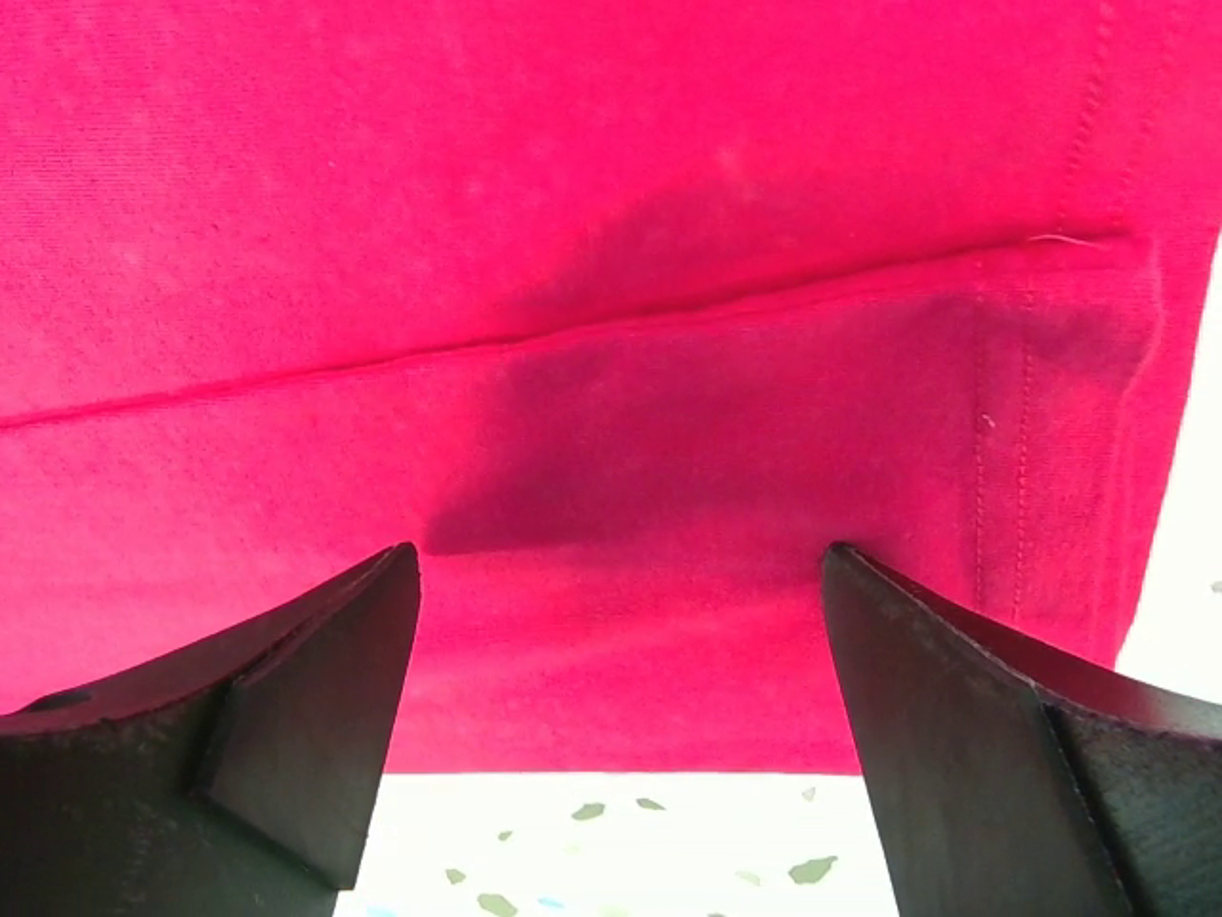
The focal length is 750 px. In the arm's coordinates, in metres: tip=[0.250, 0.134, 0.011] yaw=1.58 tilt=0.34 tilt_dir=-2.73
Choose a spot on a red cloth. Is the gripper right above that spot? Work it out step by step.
Red cloth: at (600, 300)
Where the gripper would land: (621, 553)
Offset right in the picture ≈ -0.004 m
Offset up in the picture ≈ 0.052 m
Picture right, in the arm's axes = (cos(yaw), sin(yaw)) = (cos(1.58), sin(1.58)) = (-0.009, 1.000)
Picture up, in the arm's axes = (-sin(yaw), cos(yaw)) = (-1.000, -0.009)
Move = offset right × picture right + offset up × picture up = -0.004 × (-0.009, 1.000) + 0.052 × (-1.000, -0.009) = (-0.052, -0.004) m
Goal = tip + move = (0.250, 0.134) + (-0.052, -0.004) = (0.198, 0.130) m
Length of the move = √((-0.052)² + (-0.004)²) = 0.052 m
Lined up (within 0.02 m)? 0.052 ≥ 0.02, so no
